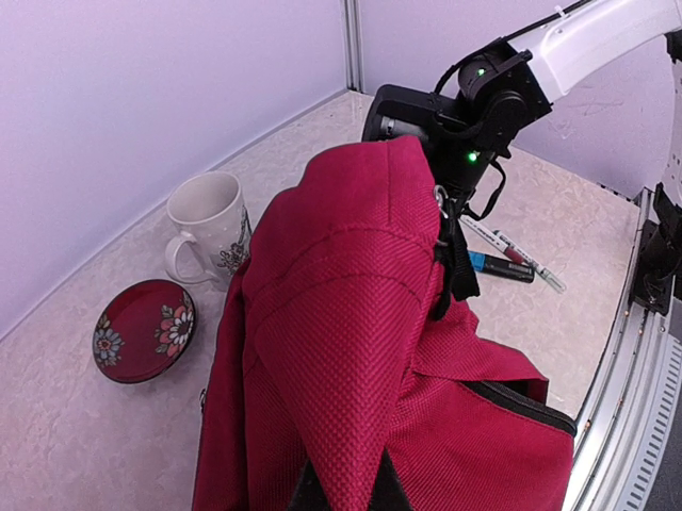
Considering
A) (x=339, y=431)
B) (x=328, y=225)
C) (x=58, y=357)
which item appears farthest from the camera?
(x=58, y=357)

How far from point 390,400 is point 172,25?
65.3 centimetres

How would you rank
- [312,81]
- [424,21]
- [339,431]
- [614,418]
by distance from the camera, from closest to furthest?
1. [339,431]
2. [614,418]
3. [424,21]
4. [312,81]

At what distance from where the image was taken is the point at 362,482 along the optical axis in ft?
0.201

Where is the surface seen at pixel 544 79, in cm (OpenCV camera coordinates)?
(16.0, -14.0, 24.6)

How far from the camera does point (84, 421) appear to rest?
14.40 inches

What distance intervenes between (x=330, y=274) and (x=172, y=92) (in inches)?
24.58

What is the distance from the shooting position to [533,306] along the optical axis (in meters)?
0.435

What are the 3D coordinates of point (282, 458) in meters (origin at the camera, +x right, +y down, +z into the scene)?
(-0.014, 0.049, 0.081)

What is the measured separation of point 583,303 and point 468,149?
0.949 feet

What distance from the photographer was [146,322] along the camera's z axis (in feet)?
1.492

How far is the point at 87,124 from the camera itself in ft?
1.529

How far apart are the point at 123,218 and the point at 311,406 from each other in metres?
0.661

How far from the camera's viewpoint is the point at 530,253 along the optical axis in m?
0.492

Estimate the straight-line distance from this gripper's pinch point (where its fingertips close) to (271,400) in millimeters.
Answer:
23

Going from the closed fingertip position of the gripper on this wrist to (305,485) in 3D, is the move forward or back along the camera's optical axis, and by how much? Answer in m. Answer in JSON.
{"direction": "back", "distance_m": 0.029}

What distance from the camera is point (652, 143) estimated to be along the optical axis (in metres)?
0.514

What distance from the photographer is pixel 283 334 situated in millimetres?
86

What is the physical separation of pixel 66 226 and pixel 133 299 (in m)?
0.201

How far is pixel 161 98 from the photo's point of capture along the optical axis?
551 mm

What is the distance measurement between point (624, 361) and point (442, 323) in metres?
0.404

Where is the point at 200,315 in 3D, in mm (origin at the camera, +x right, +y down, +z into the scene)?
(-184, 78, 465)

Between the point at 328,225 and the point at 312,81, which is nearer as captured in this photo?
the point at 328,225

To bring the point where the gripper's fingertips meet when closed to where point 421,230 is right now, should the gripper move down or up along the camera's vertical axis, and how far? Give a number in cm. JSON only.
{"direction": "up", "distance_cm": 5.7}

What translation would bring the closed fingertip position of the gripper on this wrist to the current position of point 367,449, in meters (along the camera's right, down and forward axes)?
(0.003, -0.015, -0.030)

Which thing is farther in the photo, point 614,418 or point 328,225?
point 614,418

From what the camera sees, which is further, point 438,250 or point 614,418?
point 614,418
